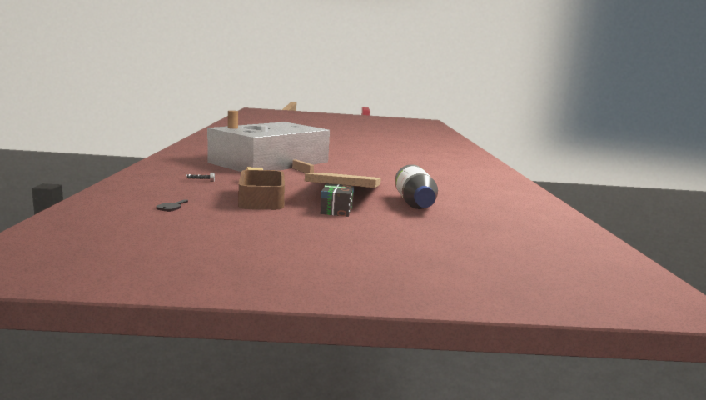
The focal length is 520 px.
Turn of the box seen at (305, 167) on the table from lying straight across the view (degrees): 48
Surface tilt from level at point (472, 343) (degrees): 90
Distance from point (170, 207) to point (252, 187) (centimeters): 11
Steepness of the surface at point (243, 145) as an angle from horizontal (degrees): 90
